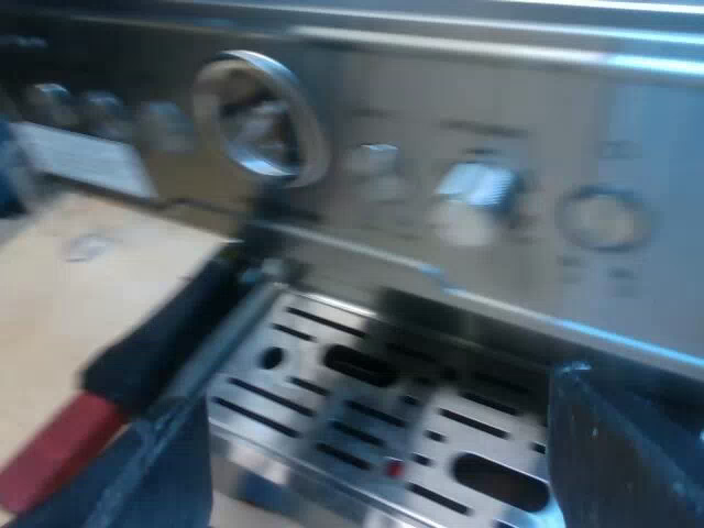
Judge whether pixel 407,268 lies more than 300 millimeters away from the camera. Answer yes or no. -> No
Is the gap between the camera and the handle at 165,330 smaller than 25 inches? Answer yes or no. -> Yes
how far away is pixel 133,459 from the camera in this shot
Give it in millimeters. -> 87 millimeters
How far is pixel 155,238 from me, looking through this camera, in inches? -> 25.9 inches
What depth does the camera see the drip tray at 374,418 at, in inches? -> 15.5 inches
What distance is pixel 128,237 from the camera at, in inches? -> 26.3 inches
